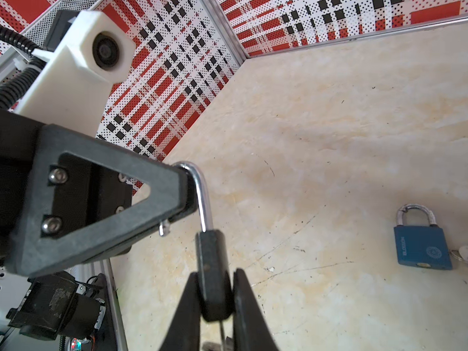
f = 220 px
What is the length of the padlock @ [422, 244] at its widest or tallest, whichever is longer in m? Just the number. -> 0.064
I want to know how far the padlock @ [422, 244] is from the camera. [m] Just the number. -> 0.210
